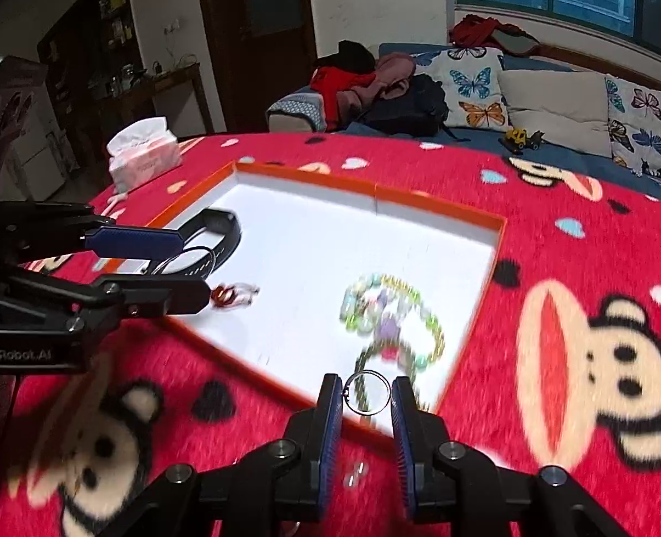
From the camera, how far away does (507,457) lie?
14.1 centimetres

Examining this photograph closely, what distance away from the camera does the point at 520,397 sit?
0.542 feet

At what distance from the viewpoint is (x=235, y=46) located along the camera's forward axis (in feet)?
6.998

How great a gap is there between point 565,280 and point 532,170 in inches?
7.95

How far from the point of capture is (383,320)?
21.7cm

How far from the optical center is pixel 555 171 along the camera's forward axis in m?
0.352

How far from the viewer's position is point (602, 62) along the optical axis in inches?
48.12

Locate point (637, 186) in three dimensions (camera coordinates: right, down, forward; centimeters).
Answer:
(125.2, -38.1, 93.6)

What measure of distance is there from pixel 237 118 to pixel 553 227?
8.888ft

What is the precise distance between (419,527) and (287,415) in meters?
0.098

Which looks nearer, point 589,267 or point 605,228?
point 589,267

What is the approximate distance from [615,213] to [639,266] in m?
0.091

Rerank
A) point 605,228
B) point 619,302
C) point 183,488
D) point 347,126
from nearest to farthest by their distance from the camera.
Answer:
point 183,488 → point 619,302 → point 605,228 → point 347,126

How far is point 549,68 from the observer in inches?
48.37

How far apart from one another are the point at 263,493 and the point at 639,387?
232 mm

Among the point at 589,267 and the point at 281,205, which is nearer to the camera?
the point at 589,267

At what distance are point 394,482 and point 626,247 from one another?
303 millimetres

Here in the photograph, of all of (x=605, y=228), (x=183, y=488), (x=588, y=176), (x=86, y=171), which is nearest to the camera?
(x=183, y=488)

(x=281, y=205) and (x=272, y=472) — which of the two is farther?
(x=281, y=205)

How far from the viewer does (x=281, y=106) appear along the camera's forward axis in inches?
50.56

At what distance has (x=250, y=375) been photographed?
186mm

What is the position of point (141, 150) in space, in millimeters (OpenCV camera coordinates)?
(-308, -195, 461)

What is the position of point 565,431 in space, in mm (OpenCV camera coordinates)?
(133, 92, 141)
